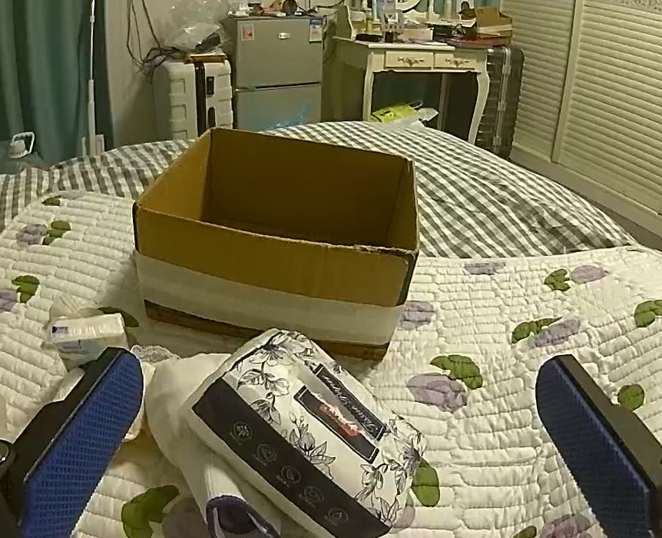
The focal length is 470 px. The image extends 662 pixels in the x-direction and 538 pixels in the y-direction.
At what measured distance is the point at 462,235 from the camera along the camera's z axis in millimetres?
551

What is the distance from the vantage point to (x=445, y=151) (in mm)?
718

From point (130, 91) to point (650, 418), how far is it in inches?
87.59

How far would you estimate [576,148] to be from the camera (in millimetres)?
2267

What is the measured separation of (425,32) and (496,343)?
2132 millimetres

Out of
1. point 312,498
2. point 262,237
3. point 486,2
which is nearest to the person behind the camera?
point 312,498

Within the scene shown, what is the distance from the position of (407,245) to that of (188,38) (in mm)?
1614

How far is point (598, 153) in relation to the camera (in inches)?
84.23

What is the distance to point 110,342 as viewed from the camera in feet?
0.964

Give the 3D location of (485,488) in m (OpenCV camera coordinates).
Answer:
(0.098, 0.144, 0.272)

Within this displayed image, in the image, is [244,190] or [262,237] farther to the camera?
[244,190]

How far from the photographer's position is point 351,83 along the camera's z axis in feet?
6.895

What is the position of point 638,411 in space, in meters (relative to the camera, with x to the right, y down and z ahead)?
(0.198, 0.099, 0.252)

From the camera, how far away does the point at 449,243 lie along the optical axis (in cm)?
54.2

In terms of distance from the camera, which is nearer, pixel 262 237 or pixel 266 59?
pixel 262 237

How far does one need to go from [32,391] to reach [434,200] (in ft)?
1.662

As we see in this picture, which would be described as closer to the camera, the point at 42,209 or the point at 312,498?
the point at 312,498

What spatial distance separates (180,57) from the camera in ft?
5.545

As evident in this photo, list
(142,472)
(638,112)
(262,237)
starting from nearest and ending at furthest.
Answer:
(142,472) < (262,237) < (638,112)

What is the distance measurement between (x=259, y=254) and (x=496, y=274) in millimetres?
274

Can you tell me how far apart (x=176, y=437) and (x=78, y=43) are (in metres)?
2.165

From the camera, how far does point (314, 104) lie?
78.18 inches

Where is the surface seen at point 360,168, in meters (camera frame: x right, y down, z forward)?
(0.031, -0.103, 0.482)
